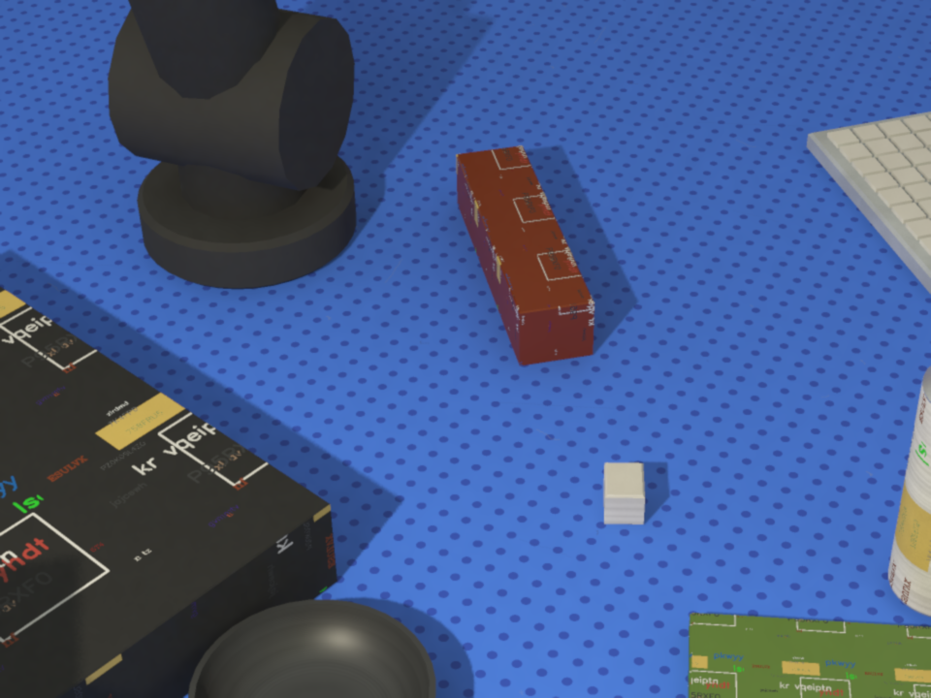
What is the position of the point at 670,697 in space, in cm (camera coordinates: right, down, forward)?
(9.8, 16.6, 84.5)

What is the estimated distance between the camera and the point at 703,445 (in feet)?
3.233

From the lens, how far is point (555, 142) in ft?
4.058

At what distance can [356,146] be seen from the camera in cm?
123.8

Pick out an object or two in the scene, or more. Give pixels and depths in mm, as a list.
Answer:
- block (624, 493): 925 mm

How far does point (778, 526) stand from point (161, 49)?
439 millimetres

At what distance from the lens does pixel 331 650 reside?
860 millimetres

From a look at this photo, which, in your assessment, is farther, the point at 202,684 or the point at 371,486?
the point at 371,486

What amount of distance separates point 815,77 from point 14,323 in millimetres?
622

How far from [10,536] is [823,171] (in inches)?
24.14

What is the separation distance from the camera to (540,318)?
102.4 centimetres

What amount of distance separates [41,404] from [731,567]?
37.1cm

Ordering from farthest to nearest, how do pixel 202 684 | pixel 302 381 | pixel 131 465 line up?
pixel 302 381 > pixel 131 465 > pixel 202 684

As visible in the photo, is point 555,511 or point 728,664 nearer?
point 728,664

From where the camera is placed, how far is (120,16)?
1397 mm

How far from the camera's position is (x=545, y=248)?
1.068m

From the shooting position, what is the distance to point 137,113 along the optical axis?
1.067 meters

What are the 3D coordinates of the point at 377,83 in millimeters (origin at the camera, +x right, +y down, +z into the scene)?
(-65, -195, 1306)
